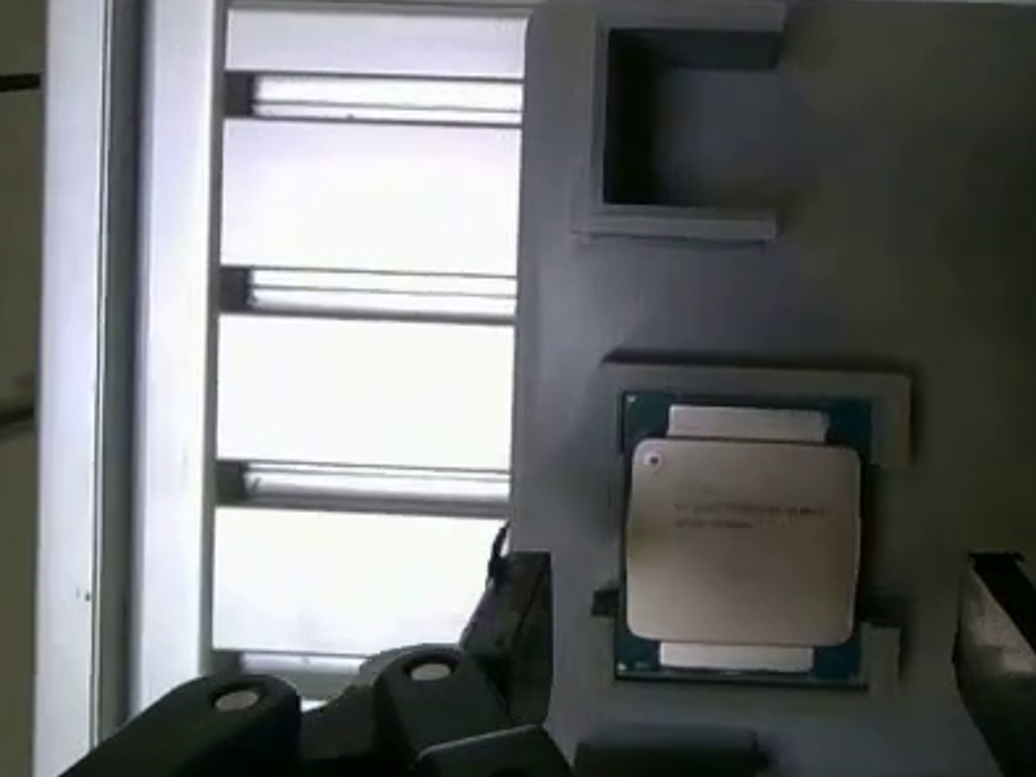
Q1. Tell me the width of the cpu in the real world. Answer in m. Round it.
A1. About 0.04 meters

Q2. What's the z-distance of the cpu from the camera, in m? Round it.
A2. About 0.19 meters

